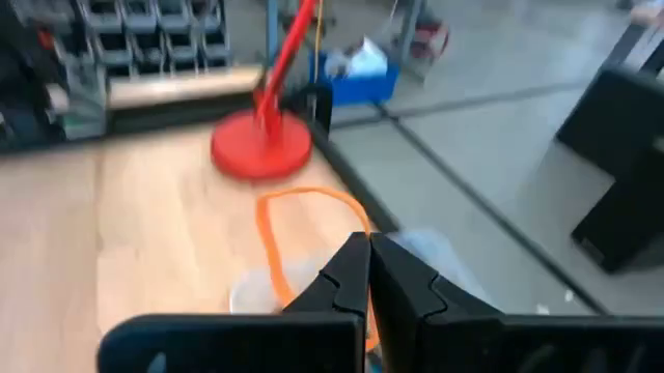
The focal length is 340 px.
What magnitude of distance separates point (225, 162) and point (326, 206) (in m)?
0.149

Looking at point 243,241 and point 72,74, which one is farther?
point 72,74

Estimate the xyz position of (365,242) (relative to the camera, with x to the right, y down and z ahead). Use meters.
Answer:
(0.009, 0.016, 0.096)

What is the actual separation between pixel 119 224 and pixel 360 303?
16.04 inches

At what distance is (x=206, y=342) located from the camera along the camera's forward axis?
0.035 m

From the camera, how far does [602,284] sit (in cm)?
140.9

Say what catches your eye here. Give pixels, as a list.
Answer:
- orange rubber band (302, 208)

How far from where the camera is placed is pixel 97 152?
46.5 centimetres

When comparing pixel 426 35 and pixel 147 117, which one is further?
pixel 426 35

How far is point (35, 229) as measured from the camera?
36.5 cm

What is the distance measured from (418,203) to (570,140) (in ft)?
4.195

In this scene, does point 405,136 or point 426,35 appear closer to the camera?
point 405,136

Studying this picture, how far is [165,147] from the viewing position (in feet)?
1.607

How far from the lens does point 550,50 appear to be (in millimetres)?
3600

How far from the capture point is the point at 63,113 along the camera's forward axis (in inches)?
18.17

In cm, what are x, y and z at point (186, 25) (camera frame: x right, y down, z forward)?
(-82.6, -91.4, 186.3)

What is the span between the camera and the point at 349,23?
332.4 centimetres

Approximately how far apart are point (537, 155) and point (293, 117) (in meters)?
2.036
